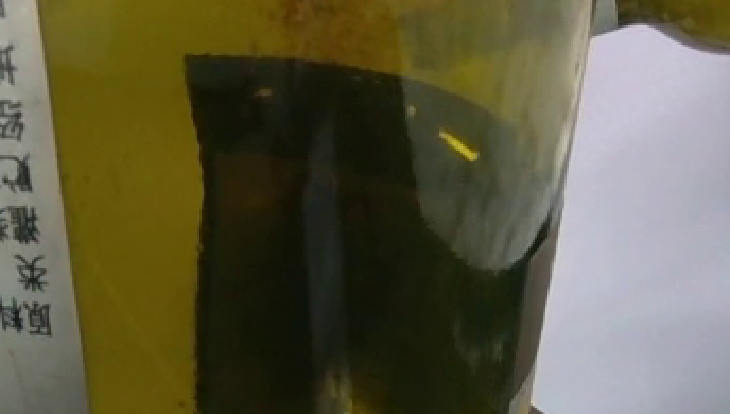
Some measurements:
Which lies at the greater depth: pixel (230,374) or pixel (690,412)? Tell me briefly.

Looks like pixel (690,412).

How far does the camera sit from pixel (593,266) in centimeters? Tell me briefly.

Estimated at 83.9 cm.

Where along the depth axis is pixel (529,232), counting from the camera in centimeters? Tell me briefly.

Pixel (529,232) sits about 8.3 cm away.

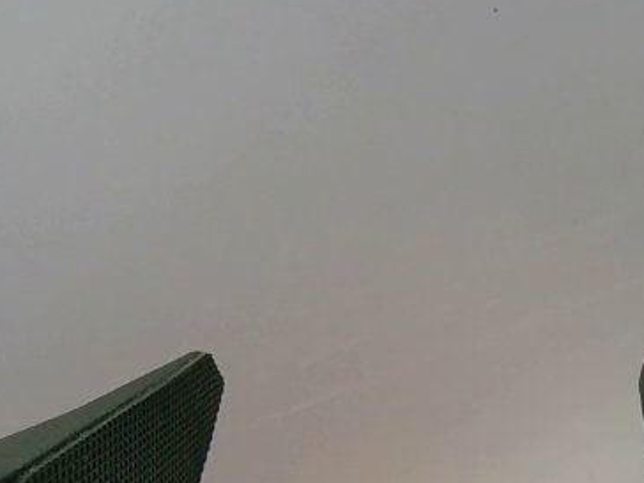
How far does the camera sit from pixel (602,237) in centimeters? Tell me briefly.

Estimated at 62.7 cm.

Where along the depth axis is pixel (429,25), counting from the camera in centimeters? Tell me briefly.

Pixel (429,25) sits about 60.0 cm away.

